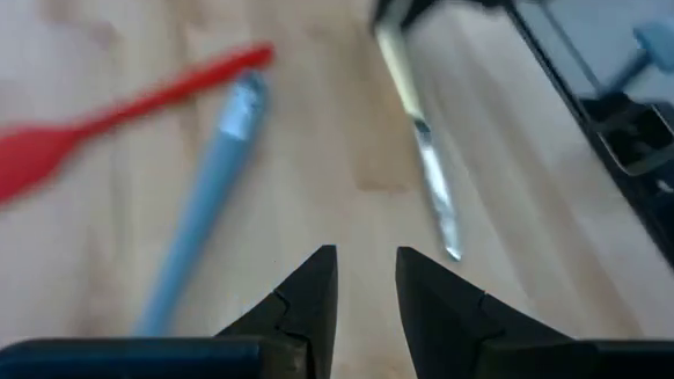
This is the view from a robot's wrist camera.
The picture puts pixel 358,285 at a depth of 207 mm.
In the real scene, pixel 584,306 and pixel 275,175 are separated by 216 mm, point to point.
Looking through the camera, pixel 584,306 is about 242 mm away.
